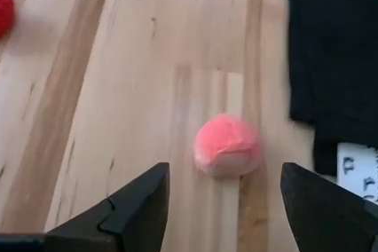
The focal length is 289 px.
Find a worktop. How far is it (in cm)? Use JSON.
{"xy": [124, 72], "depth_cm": 16.2}
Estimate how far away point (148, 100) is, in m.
0.159
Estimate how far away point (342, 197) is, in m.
0.076
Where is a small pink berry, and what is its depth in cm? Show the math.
Position in the image: (227, 145)
Edge pixels: (193, 145), (260, 145)
Size in the image = 260 - 193 = 67 px
Real size ≈ 3.1 cm
Depth = focal length * real size / size in the image = 289 * 3.1 / 67 = 13.4 cm
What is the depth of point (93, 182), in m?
0.140
